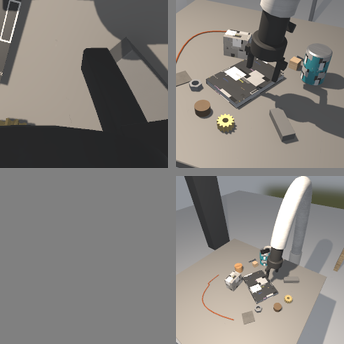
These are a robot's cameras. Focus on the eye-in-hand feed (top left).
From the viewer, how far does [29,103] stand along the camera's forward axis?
24.1 centimetres

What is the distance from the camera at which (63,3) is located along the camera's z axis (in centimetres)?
18.6

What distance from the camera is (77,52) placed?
0.699 ft

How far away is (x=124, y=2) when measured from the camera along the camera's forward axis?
191 millimetres
